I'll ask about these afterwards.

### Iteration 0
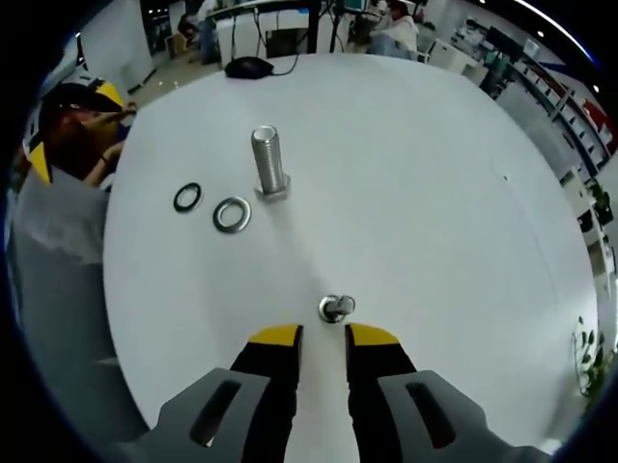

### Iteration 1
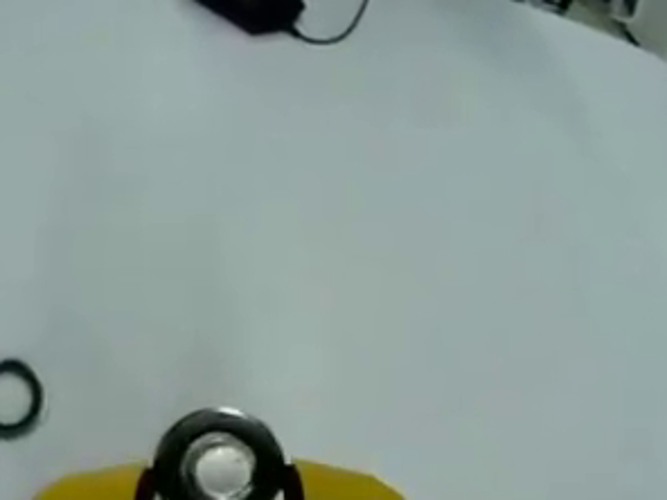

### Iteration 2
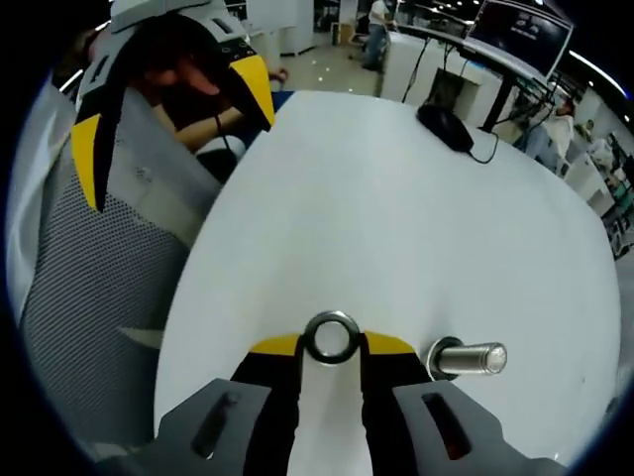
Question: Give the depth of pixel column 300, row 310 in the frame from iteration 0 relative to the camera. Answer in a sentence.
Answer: The camera's distance to pixel column 300, row 310 in the frame from iteration 0 comes out to 143 mm.

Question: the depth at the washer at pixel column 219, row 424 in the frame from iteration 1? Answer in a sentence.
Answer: The z-distance from the camera to the washer at pixel column 219, row 424 in the frame from iteration 1 is 125 mm.

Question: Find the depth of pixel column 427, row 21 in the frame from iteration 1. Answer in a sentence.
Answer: Pixel column 427, row 21 in the frame from iteration 1 is at a depth of 377 mm.

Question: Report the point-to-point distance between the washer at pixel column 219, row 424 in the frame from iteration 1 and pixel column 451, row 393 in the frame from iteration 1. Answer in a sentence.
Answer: distance from the washer at pixel column 219, row 424 in the frame from iteration 1 to pixel column 451, row 393 in the frame from iteration 1 is roughly 133 mm

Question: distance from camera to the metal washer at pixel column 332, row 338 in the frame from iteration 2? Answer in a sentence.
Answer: The depth at the metal washer at pixel column 332, row 338 in the frame from iteration 2 is 139 mm.

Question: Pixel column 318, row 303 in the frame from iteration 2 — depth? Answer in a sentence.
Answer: The camera's distance to pixel column 318, row 303 in the frame from iteration 2 comes out to 151 mm.

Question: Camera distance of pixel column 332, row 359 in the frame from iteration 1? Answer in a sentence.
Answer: The distance from the camera to pixel column 332, row 359 in the frame from iteration 1 is 212 mm.

